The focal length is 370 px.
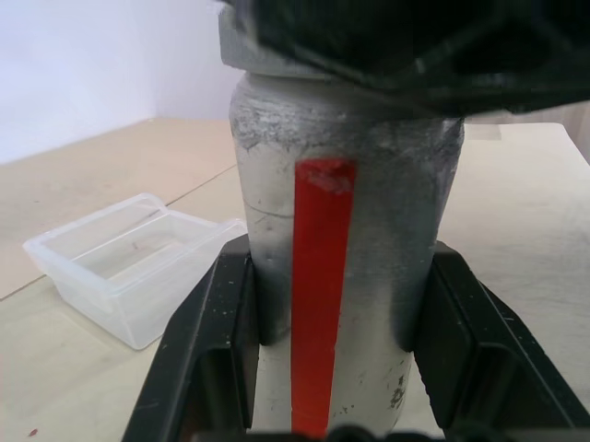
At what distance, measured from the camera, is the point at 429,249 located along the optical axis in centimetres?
7.1

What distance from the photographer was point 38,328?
8.48 inches

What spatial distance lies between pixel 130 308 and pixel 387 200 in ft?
0.578

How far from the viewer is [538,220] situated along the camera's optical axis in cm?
28.4

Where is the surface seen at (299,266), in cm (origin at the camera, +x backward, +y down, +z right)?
(-6.6, 0.8, 0.1)

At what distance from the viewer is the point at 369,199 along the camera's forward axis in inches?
2.35

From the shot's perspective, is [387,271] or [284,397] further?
[284,397]

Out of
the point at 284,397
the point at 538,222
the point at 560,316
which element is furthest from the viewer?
the point at 538,222

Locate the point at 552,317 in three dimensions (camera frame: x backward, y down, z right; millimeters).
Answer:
(-192, 51, 138)

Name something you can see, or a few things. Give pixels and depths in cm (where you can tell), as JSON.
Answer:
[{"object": "clear box", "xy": [129, 261]}, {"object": "jar", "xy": [341, 267], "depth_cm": 6.5}]

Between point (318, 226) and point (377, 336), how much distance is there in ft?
0.098

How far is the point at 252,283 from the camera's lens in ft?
0.255

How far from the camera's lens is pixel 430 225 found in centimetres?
6.7

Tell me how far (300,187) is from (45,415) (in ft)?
0.582

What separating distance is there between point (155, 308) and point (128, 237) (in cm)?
9.6

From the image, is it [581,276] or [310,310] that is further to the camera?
[581,276]

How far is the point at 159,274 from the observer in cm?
20.7

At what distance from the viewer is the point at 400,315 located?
0.246 feet
